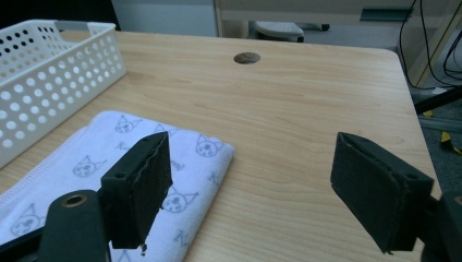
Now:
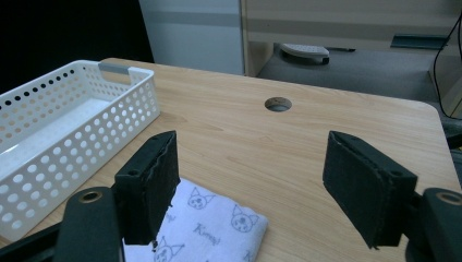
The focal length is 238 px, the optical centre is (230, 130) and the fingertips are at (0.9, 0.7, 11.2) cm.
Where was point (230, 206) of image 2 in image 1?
[195, 136]
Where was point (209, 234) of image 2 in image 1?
[173, 161]
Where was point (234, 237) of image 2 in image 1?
[199, 161]
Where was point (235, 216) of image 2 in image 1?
[200, 144]
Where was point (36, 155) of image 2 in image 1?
out of view
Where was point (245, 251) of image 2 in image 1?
[210, 173]
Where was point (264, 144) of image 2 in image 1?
[232, 91]
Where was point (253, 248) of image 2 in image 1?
[218, 170]
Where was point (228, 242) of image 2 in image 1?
[192, 167]
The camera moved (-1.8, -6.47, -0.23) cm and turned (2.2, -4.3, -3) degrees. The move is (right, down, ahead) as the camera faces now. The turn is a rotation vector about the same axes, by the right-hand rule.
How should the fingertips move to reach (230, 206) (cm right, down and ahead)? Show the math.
Same point in image 1: (195, 136)
Lens distortion: small
With the camera's turn undone = (195, 136) rotated by (-2.2, 4.3, 3) degrees = (213, 144)
Parallax in y = 144 - 206 = -62 px
Pixels from centre = 144 - 130 = 14 px
Depth = (focal length * move down - pixels from centre * move ahead) / parallax = (238 * (-6.47) - 14 * (-0.23)) / (-62) = (-1539.86 - (-3.22)) / (-62) = -1536.64 / (-62) = 24.8 cm
Right of the camera = (x - centre x) * depth / focal length = (230 - 230) * 24.8 / 238 = 0.0 cm
Down from the camera = (y - centre y) * depth / focal length = (206 - 130) * 24.8 / 238 = 7.9 cm
From the fingertips = (right, down, depth) - fingertips = (0.0, 7.9, 24.8) - (0.9, 0.7, 11.2) = (-0.9, 7.2, 13.6) cm
Would the fingertips close on that exact spot? no
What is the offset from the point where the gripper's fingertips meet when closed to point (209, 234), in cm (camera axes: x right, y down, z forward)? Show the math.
Same point in image 1: (173, 161)
Lens distortion: small
With the camera's turn undone = (173, 161) rotated by (-2.2, 4.3, 3) degrees = (190, 167)
Parallax in y = 167 - 234 = -67 px
Pixels from centre = 167 - 130 = 37 px
Depth = (focal length * move down - pixels from centre * move ahead) / parallax = (238 * (-6.47) - 37 * (-0.23)) / (-67) = (-1539.86 - (-8.51)) / (-67) = -1531.35 / (-67) = 22.9 cm
Right of the camera = (x - centre x) * depth / focal length = (209 - 230) * 22.9 / 238 = -2.0 cm
Down from the camera = (y - centre y) * depth / focal length = (234 - 130) * 22.9 / 238 = 10.0 cm
From the fingertips = (right, down, depth) - fingertips = (-2.0, 10.0, 22.9) - (0.9, 0.7, 11.2) = (-2.9, 9.3, 11.7) cm
Would the fingertips close on that exact spot? no
